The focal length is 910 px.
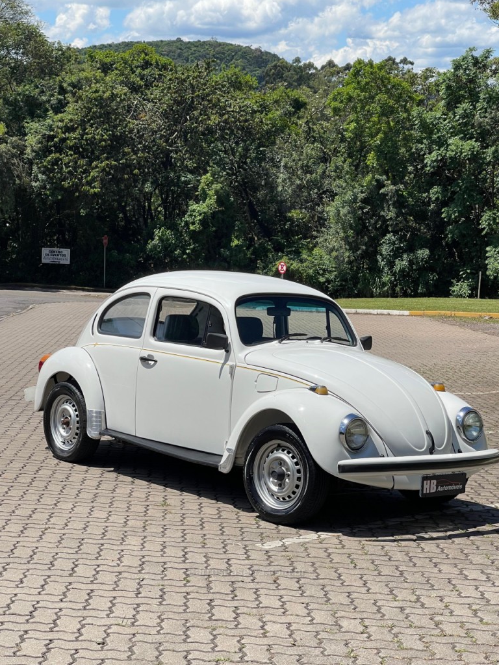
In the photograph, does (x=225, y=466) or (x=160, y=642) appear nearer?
(x=160, y=642)

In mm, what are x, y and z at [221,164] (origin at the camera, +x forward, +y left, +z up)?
(48306, 1466, 8933)

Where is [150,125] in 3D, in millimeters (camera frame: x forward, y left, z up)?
(46926, 5110, 10656)

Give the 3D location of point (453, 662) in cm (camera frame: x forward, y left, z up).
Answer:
(438, -98, -159)

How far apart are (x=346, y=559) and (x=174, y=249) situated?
135 feet

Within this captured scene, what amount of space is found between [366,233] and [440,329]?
69.9 ft

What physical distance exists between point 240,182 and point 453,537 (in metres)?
44.0

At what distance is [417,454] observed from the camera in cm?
656

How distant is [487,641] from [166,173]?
44785mm

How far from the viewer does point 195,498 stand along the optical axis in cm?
750

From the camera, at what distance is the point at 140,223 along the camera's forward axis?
4975cm

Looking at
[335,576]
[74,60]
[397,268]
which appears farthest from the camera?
[74,60]

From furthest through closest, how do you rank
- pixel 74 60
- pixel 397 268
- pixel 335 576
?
1. pixel 74 60
2. pixel 397 268
3. pixel 335 576

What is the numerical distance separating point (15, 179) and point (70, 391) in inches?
1495

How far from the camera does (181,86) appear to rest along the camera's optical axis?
4681cm

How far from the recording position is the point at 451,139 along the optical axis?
1662 inches

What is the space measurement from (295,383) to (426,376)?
866 cm

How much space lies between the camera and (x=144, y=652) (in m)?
4.39

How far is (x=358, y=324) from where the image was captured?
25.9 meters

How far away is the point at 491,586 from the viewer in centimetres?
553

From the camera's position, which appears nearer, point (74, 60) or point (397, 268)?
point (397, 268)

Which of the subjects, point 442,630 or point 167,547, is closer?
point 442,630

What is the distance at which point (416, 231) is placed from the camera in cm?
4470
